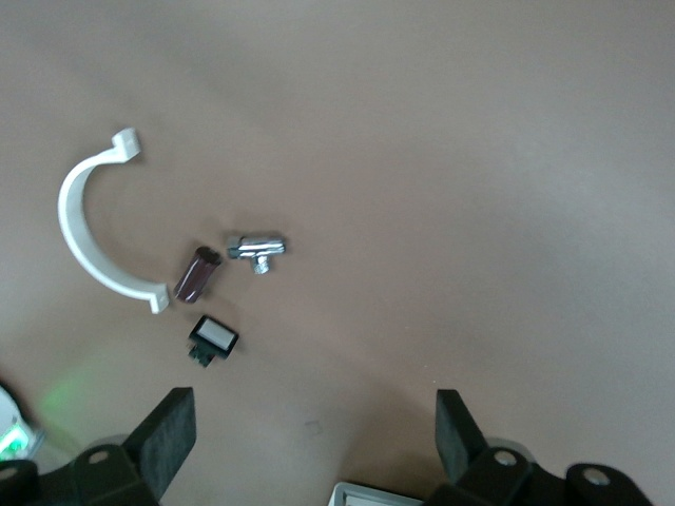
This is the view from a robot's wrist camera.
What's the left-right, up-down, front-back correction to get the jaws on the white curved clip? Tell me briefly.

About 10.5 inches left, 1.4 inches up and 11.4 inches forward.

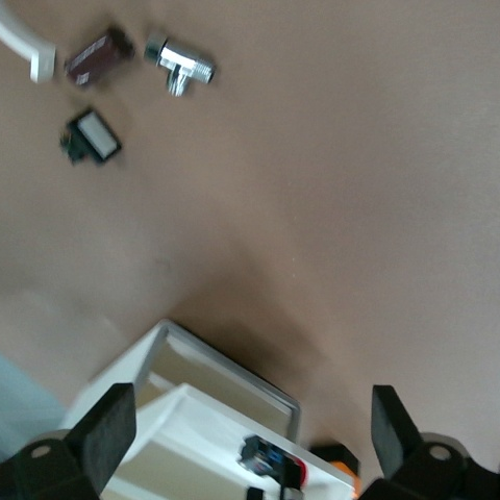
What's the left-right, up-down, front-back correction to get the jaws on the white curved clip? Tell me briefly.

About 8.9 inches left, 9.5 inches up and 8.6 inches forward.

